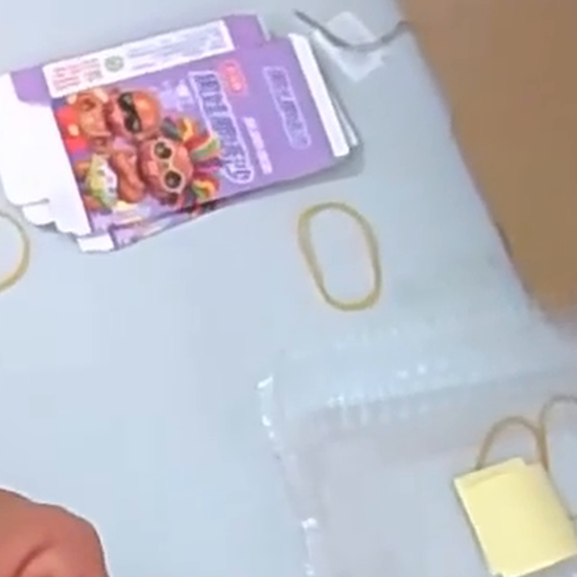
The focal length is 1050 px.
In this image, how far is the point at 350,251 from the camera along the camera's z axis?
0.468 m

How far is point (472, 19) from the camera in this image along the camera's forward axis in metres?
0.475

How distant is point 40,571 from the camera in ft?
0.842

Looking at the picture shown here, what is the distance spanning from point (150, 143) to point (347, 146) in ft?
0.287

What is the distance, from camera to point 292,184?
47.2 centimetres

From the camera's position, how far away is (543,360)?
0.464 meters

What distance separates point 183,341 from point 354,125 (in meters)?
0.132

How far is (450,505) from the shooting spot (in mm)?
431

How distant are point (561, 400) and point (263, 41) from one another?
207 millimetres

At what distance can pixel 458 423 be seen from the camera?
17.54 inches

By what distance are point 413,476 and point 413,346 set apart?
5.6 centimetres

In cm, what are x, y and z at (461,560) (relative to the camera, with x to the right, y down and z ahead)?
(6.9, 10.9, 42.2)

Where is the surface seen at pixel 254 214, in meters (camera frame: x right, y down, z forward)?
(-0.016, -0.032, 0.465)

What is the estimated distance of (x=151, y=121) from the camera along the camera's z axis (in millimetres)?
470

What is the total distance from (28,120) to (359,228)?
155 millimetres

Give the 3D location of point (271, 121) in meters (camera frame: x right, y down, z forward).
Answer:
(-0.009, -0.074, 0.479)

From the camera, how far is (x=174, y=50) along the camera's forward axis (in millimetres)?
484

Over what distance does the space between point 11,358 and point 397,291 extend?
16.9 centimetres
